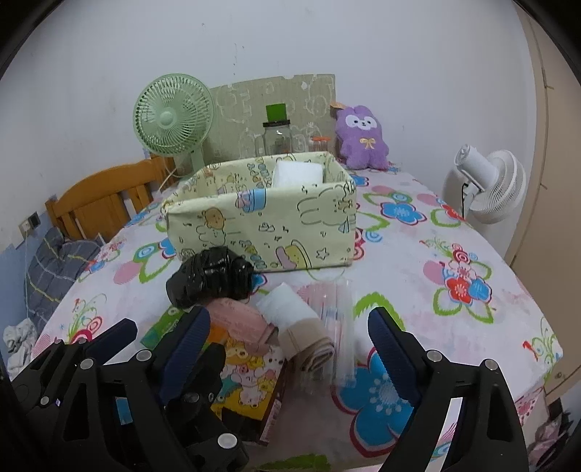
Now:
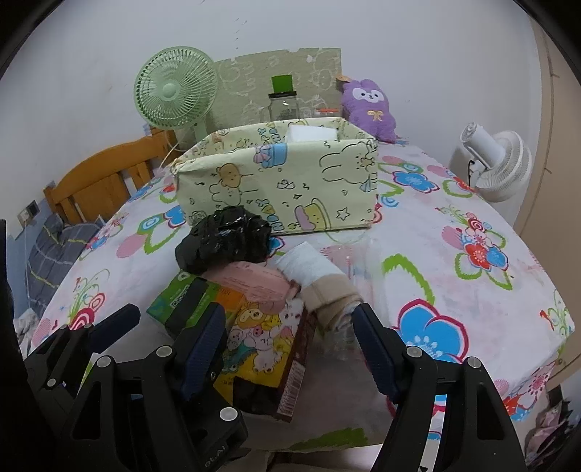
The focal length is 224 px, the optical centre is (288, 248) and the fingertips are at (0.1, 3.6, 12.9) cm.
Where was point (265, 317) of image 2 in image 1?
[251, 358]
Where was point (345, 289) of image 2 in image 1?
[316, 335]
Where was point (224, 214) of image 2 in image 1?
[210, 253]
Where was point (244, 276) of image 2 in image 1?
[227, 312]
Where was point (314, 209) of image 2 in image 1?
[294, 250]
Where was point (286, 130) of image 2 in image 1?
[274, 166]
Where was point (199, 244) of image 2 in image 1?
[186, 281]
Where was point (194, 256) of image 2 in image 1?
[182, 293]
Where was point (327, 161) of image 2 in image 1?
[305, 205]
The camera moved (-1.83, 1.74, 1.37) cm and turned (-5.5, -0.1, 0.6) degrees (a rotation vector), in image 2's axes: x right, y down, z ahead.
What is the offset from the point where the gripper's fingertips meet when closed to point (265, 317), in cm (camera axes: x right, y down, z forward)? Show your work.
Match in image 1: (251, 358)
Lens distortion: too large to triangulate
Depth ≈ 13.2 cm
Right of the camera = (x - centre x) * depth / focal length = (265 - 288) * 13.2 / 224 = -1.4 cm
Down from the camera = (y - centre y) * depth / focal length = (317 - 248) * 13.2 / 224 = 4.1 cm
Offset = (right, down, depth) - fingertips = (-1.4, 4.1, 13.2) - (0.1, 3.6, 12.9) = (-1.5, 0.5, 0.3) cm
Would closing now pinch that exact spot? yes
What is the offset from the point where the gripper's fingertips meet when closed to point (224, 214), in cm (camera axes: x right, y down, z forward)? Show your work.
Match in image 1: (210, 253)
Lens distortion: too large to triangulate
Depth ≈ 19.2 cm
Right of the camera ≈ -5.7 cm
Down from the camera ≈ -3.1 cm
Offset = (right, down, depth) - fingertips = (-5.7, -3.1, 19.2) - (0.1, 3.6, 12.9) = (-5.8, -6.7, 6.3) cm
Would closing now pinch that exact spot? no
